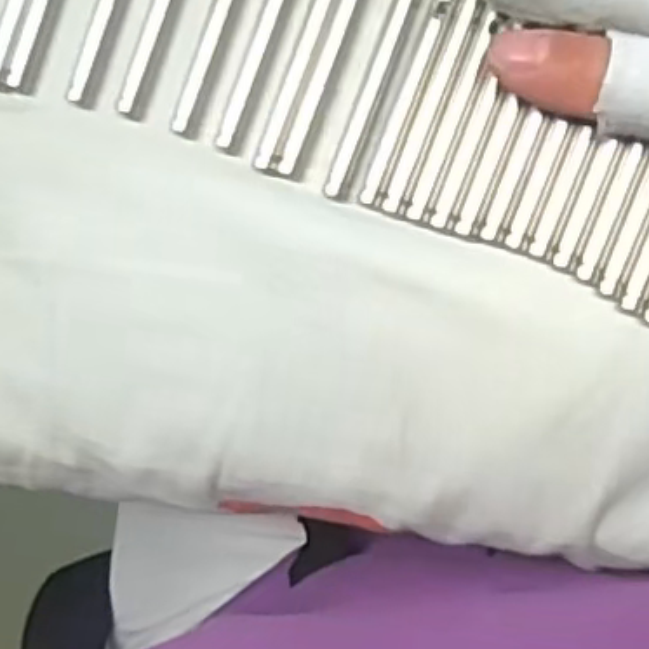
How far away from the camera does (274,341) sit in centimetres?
24.4

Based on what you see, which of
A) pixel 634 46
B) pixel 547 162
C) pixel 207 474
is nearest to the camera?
pixel 634 46

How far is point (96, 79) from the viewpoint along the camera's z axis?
25.3cm

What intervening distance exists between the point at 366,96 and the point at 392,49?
0.01 metres

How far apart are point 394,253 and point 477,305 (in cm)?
2.3

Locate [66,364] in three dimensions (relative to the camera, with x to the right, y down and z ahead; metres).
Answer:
(-0.063, 0.010, 0.255)

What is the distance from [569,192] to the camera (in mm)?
222

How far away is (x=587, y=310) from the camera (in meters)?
0.22

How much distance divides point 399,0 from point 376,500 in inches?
4.59

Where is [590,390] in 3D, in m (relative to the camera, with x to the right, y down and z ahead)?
(0.061, 0.015, 0.222)

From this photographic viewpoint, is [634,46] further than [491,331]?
No

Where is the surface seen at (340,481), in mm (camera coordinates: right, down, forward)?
(4, 38, 240)

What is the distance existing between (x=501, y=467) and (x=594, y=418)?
0.02 metres

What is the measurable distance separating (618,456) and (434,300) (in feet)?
0.18

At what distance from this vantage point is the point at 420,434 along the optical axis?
9.18 inches

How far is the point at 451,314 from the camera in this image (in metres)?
0.23

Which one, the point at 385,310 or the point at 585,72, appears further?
the point at 385,310

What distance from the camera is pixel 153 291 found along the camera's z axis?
249 mm

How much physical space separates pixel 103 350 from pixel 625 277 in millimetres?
127

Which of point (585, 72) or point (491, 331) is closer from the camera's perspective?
point (585, 72)

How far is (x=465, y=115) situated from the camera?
228 millimetres

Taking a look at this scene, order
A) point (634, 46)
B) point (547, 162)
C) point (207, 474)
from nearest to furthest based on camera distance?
point (634, 46) → point (547, 162) → point (207, 474)

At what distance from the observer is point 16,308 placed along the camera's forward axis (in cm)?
25.8
